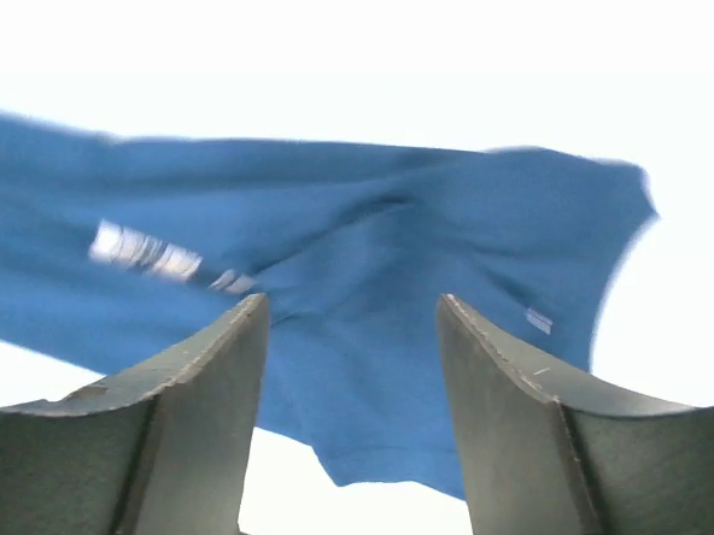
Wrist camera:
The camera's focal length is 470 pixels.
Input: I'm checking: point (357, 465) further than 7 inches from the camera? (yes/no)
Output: Yes
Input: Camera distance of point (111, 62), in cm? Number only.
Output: 33.0
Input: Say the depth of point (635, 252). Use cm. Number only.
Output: 29.6
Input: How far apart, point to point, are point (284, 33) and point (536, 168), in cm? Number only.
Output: 18.8
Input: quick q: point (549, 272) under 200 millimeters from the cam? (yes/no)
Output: No
